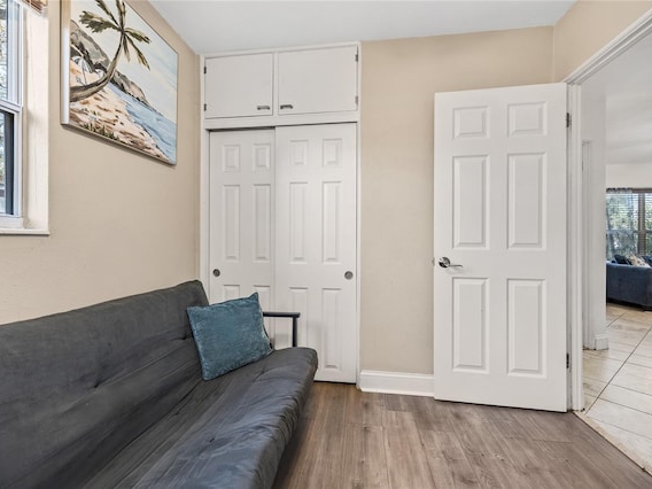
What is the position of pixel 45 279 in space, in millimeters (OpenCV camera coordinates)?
(-1157, 145, 1309)

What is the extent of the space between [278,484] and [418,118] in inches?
92.2

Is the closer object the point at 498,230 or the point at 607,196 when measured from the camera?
the point at 498,230

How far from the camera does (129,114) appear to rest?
1.74 meters

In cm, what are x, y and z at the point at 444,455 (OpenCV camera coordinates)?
(60, 107, 162)

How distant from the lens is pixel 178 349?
159 centimetres

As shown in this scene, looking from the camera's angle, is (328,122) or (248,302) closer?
(248,302)

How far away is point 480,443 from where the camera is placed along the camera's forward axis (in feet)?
5.61

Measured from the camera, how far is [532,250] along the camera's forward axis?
6.73 feet

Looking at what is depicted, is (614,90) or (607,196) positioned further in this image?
(607,196)

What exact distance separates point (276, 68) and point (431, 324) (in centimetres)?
223

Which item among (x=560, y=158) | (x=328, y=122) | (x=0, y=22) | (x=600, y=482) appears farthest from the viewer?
(x=328, y=122)

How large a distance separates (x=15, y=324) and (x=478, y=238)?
2311mm

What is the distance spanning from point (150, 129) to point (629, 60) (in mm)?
3427

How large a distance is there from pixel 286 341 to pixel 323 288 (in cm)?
52

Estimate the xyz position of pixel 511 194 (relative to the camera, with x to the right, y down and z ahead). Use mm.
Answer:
(1201, -323, 2071)

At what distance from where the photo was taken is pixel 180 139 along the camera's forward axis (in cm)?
229

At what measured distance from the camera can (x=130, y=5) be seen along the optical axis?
1779 millimetres

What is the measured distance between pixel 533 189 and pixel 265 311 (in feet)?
6.46

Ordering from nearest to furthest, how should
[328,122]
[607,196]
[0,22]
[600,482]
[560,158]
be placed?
[0,22]
[600,482]
[560,158]
[328,122]
[607,196]

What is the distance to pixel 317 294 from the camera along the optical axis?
244 centimetres

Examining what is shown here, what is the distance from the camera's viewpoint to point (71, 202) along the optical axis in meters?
1.44

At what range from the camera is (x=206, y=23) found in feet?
7.06
